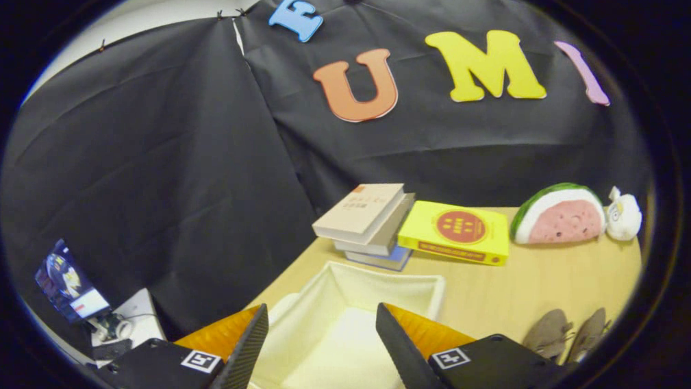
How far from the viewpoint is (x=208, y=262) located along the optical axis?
74.7 cm

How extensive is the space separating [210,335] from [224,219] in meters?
0.87

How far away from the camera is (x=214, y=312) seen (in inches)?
27.88

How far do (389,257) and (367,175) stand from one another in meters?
0.50

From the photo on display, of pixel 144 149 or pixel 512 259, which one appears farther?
pixel 144 149

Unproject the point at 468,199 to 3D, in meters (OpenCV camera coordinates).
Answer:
(0.461, 0.014, 0.738)

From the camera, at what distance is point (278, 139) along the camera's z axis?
3.354 feet

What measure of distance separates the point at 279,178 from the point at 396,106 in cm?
64.2

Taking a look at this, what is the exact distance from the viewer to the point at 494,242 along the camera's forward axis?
1.325 feet

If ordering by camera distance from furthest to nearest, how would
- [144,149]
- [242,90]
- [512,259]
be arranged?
[242,90] > [144,149] > [512,259]

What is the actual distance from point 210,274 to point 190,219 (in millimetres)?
283

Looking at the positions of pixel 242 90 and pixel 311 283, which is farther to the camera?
pixel 242 90

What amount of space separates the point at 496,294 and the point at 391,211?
0.37 meters

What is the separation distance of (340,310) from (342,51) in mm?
981

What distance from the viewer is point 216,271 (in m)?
0.76

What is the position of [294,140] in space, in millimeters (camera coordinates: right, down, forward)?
(-236, -301, 1006)

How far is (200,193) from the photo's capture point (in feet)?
2.50

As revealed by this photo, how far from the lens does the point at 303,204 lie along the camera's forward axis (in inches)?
43.27

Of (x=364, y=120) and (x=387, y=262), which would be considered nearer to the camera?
(x=387, y=262)

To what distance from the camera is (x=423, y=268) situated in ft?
1.50

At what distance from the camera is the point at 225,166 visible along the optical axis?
84.0 centimetres

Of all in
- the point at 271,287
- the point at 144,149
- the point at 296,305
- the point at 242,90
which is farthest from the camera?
the point at 242,90

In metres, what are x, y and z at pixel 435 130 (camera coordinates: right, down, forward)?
(0.320, -0.261, 0.701)
